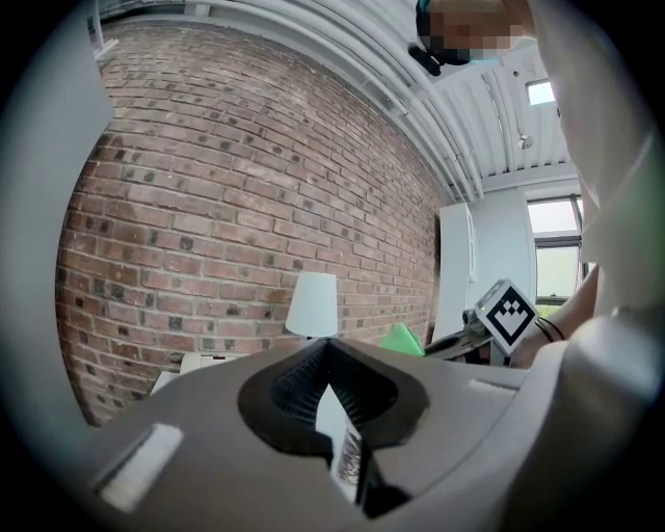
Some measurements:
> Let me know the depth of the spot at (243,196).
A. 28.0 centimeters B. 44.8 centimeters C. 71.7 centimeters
B
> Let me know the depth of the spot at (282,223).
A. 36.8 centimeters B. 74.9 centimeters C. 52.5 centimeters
C
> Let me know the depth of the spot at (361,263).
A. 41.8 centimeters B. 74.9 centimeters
B
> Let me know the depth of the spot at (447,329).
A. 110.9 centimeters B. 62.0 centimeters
A
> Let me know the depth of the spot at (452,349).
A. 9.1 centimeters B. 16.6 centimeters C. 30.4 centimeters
B
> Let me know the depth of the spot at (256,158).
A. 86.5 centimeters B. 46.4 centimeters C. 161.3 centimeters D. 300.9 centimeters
B
